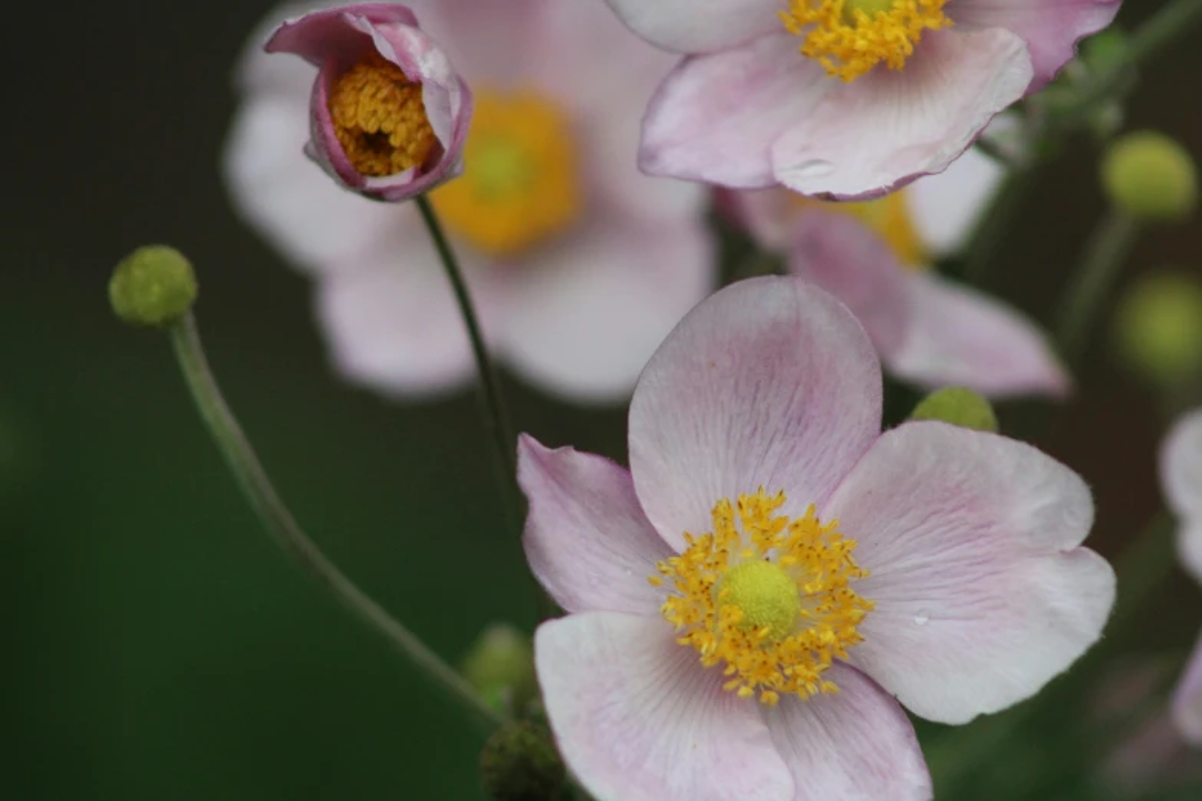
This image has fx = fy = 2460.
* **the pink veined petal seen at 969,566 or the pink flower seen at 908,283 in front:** pink veined petal
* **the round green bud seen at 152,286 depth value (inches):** 9
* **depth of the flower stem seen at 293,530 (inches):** 9
